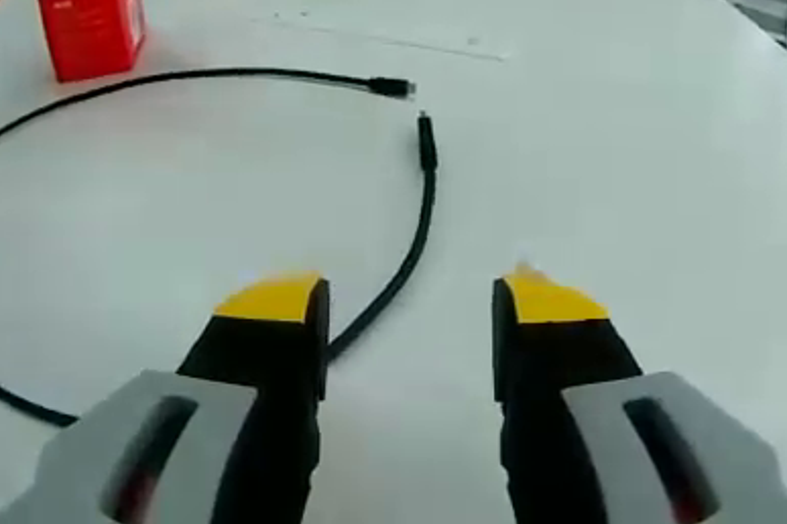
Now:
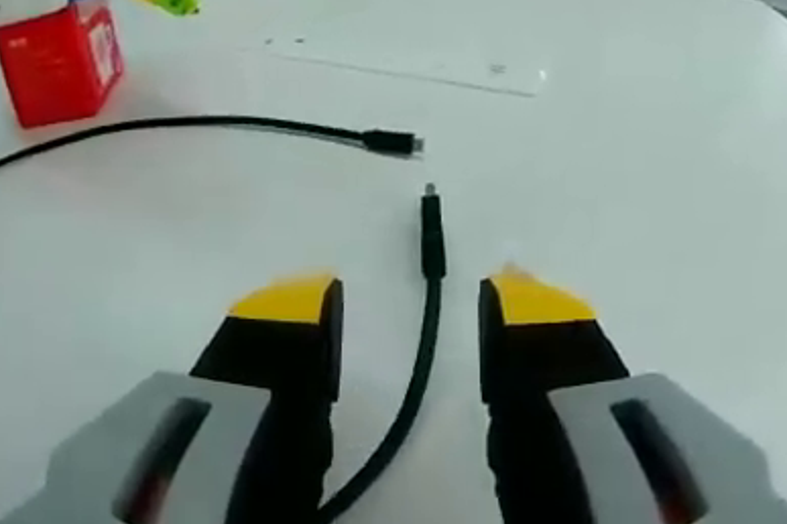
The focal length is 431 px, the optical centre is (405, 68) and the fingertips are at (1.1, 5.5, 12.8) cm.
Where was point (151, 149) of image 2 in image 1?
[181, 98]
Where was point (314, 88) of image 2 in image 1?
[321, 49]
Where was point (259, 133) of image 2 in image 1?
[279, 80]
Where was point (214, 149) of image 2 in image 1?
[237, 98]
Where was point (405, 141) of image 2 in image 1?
[402, 86]
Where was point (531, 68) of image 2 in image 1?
[510, 43]
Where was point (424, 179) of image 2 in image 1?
[417, 111]
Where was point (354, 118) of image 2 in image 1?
[358, 72]
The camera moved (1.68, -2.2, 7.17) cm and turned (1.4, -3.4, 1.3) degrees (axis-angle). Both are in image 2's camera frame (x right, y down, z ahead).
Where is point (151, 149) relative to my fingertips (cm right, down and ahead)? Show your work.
Same point in image 1: (181, 98)
Lens distortion: too large to triangulate
Depth ≈ 24.6 cm
Right of the camera ≈ -16.8 cm
Down from the camera ≈ 5.3 cm
Offset = (right, down, depth) - fingertips = (-16.8, 5.3, 24.6) - (1.1, 5.5, 12.8) = (-17.9, -0.2, 11.8) cm
Between the fingers? no
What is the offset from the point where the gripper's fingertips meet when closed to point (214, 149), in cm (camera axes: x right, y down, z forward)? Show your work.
Same point in image 1: (237, 98)
Lens distortion: too large to triangulate
Depth ≈ 25.0 cm
Right of the camera ≈ -12.1 cm
Down from the camera ≈ 5.1 cm
Offset = (right, down, depth) - fingertips = (-12.1, 5.1, 25.0) - (1.1, 5.5, 12.8) = (-13.2, -0.4, 12.2) cm
Between the fingers? no
